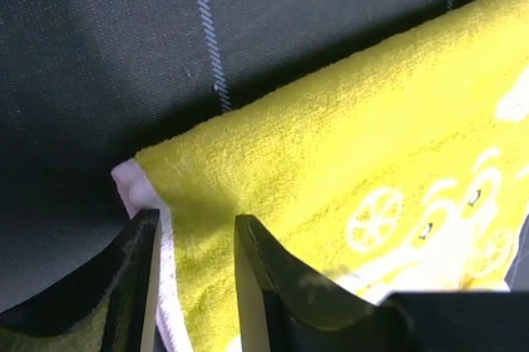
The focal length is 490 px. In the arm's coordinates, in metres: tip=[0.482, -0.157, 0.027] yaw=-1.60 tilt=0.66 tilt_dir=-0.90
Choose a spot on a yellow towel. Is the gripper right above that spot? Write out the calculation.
Yellow towel: at (394, 167)
Where the gripper would land: (195, 217)
Error right in the image ≈ 0.095 m
Error up in the image ≈ -0.010 m (measured in the arm's xy plane; from this camera angle, the point appears above the landing spot)
Image right, in the arm's axes = (cos(yaw), sin(yaw)) = (cos(-1.60), sin(-1.60)) = (-0.029, -1.000)
Image up, in the arm's axes = (-sin(yaw), cos(yaw)) = (1.000, -0.029)
Move = error right · image right + error up · image up = 0.095 · (-0.029, -1.000) + (-0.010) · (1.000, -0.029) = (-0.013, -0.095) m
Target = tip + move = (0.482, -0.157) + (-0.013, -0.095) = (0.469, -0.252) m
Distance to move = √((-0.013)² + (-0.095)²) = 0.096 m
Lined up (within 0.02 m)? 0.096 ≥ 0.02, so no
